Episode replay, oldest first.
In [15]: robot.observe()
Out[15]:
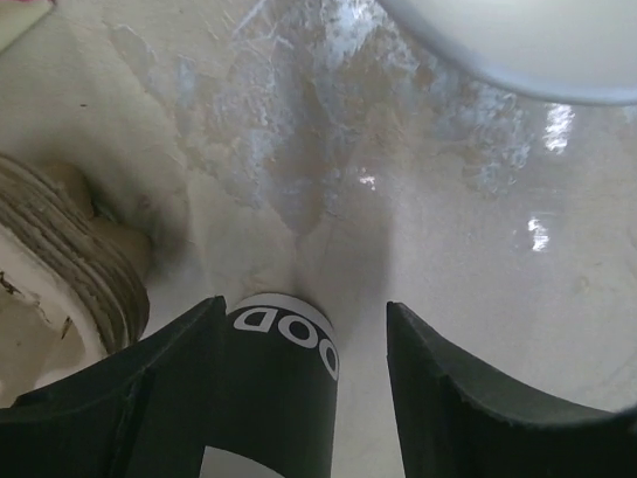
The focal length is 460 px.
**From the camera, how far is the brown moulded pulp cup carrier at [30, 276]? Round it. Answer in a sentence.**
From where the picture was taken, the brown moulded pulp cup carrier at [30, 276] is about 16 centimetres away.

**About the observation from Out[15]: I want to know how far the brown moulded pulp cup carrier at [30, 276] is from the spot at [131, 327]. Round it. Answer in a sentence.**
The distance separating the brown moulded pulp cup carrier at [30, 276] and the spot at [131, 327] is roughly 4 centimetres.

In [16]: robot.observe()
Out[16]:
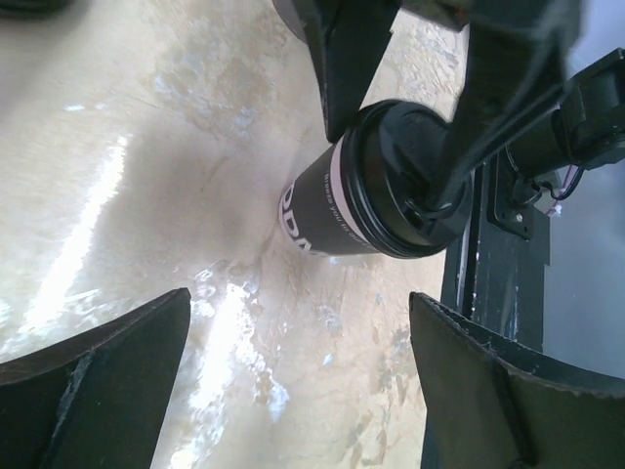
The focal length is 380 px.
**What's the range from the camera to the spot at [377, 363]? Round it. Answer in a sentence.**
Looking through the camera, the spot at [377, 363] is about 31 centimetres away.

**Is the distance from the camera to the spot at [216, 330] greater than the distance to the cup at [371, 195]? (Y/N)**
Y

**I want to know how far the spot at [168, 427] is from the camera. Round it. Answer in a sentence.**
The range from the camera to the spot at [168, 427] is 22 centimetres.

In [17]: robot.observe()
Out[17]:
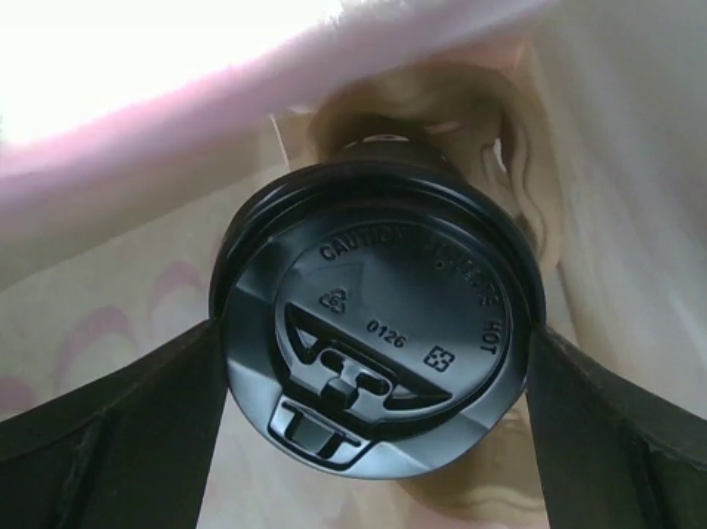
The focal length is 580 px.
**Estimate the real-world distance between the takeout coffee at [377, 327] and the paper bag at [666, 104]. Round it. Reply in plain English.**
Straight-line distance, the takeout coffee at [377, 327] to the paper bag at [666, 104]: 19 centimetres.

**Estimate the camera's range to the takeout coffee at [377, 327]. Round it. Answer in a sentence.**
The takeout coffee at [377, 327] appears at a camera distance of 15 centimetres.

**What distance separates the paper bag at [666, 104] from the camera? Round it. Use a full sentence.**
The distance from the camera to the paper bag at [666, 104] comes out to 24 centimetres.

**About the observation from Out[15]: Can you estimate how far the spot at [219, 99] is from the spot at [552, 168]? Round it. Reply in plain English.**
Straight-line distance, the spot at [552, 168] to the spot at [219, 99]: 14 centimetres.

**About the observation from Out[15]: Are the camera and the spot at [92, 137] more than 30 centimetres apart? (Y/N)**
N

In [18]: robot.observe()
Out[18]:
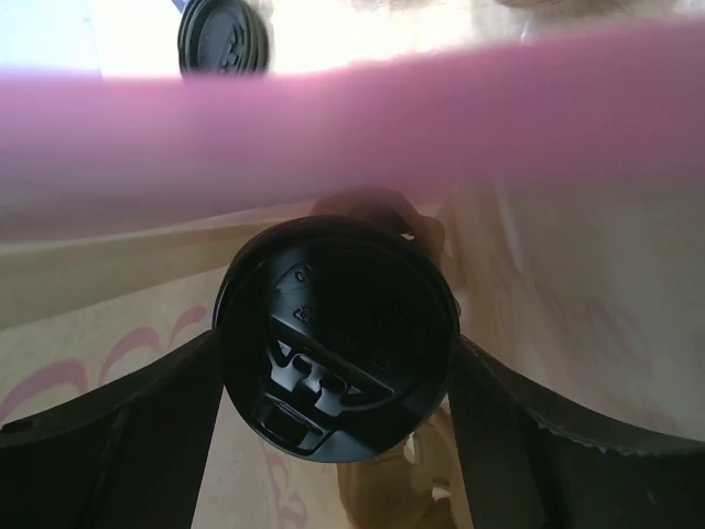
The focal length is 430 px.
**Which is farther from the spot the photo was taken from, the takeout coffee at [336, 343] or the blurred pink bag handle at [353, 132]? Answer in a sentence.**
Given the takeout coffee at [336, 343] and the blurred pink bag handle at [353, 132], the farther one from the lens is the blurred pink bag handle.

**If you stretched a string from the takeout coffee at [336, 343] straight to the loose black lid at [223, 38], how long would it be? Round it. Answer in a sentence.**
The actual distance between the takeout coffee at [336, 343] and the loose black lid at [223, 38] is close to 35 centimetres.

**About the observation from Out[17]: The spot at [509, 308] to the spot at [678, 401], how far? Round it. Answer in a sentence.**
In the real scene, the spot at [509, 308] and the spot at [678, 401] are separated by 21 centimetres, point to point.

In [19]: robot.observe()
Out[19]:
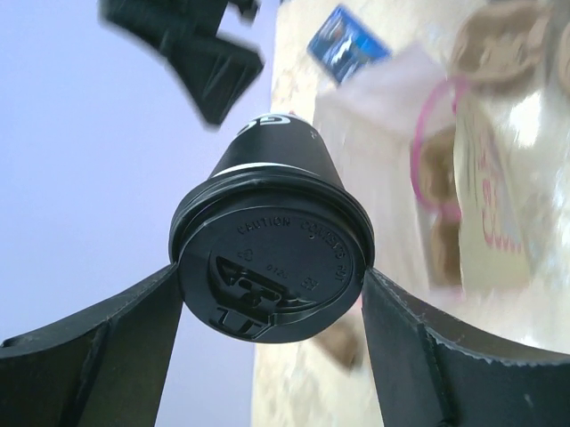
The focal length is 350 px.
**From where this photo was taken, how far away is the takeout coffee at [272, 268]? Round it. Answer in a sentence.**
The takeout coffee at [272, 268] has a depth from the camera of 13 centimetres.

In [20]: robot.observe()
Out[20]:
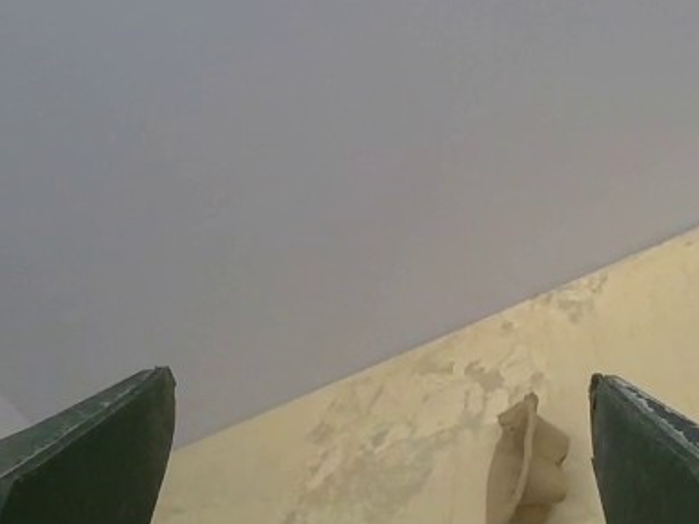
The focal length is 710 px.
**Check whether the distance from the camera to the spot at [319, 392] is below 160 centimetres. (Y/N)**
Y

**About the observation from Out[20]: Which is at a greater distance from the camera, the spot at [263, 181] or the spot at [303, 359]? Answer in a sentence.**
In terms of distance to the camera, between the spot at [263, 181] and the spot at [303, 359] the larger belongs to the spot at [303, 359].

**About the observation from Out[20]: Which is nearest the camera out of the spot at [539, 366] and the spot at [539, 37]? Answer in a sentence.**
Of the spot at [539, 37] and the spot at [539, 366], the one nearer the lens is the spot at [539, 37].

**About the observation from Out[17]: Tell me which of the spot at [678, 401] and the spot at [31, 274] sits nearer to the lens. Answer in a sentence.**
For the spot at [678, 401] versus the spot at [31, 274], closer to the camera is the spot at [678, 401].

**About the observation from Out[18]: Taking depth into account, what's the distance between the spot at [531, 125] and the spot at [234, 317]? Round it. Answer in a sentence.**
The distance separating the spot at [531, 125] and the spot at [234, 317] is roughly 21 centimetres.

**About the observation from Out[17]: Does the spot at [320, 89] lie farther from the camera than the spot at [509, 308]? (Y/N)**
Y

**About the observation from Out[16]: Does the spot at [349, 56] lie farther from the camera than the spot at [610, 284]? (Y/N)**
N

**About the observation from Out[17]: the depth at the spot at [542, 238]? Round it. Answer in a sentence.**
The camera sees the spot at [542, 238] at a depth of 27 centimetres.

